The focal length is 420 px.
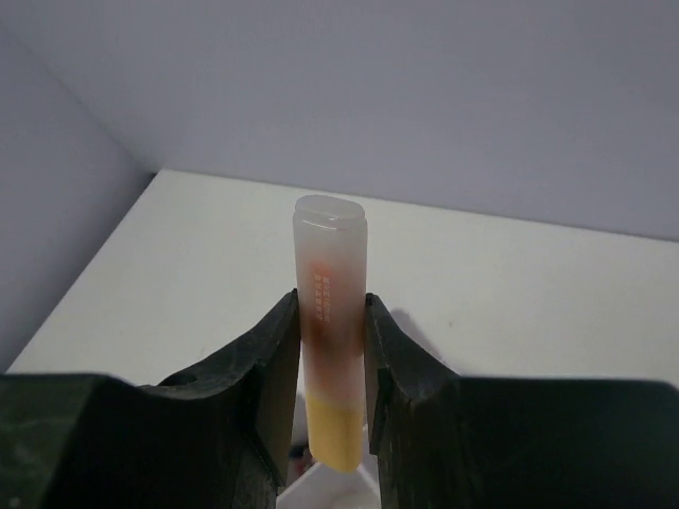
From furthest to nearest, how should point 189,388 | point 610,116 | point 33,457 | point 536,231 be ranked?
point 536,231, point 610,116, point 189,388, point 33,457

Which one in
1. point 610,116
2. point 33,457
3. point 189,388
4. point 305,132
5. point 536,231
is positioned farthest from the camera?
point 305,132

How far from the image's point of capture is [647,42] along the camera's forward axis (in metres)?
0.281

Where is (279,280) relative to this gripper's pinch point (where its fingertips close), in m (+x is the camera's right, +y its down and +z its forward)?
(-0.083, 0.018, 0.387)

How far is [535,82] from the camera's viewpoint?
33.6 cm

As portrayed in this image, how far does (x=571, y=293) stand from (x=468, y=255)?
0.371 feet

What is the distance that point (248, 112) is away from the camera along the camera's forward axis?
1.693 ft

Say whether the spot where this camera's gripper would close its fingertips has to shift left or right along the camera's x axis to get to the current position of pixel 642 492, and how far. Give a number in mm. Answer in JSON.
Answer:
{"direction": "right", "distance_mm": 26}

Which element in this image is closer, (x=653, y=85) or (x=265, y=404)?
(x=265, y=404)

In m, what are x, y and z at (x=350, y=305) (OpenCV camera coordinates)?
(0.001, 0.018, 0.137)

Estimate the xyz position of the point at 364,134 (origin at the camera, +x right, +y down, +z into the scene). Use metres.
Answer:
(0.018, -0.132, 0.468)

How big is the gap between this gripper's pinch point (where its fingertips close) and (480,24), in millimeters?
274

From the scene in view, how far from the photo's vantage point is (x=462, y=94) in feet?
1.228

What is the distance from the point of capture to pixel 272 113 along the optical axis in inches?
19.73

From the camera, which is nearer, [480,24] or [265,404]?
[265,404]

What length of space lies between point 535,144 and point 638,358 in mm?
216

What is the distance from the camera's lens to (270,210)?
0.612 m

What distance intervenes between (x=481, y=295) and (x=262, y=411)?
0.401 meters

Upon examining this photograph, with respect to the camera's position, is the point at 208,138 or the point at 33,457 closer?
the point at 33,457

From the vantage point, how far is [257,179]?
652 mm

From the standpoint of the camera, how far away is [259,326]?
111 mm

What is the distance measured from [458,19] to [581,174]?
192mm

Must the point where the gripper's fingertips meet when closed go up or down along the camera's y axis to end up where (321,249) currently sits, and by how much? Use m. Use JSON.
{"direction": "up", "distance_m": 0.020}

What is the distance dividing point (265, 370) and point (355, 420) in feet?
0.277

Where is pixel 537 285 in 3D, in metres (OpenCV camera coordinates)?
(0.198, 0.036, 0.436)

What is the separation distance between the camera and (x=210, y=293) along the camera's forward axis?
0.557 m

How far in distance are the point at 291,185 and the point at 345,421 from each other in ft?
1.660
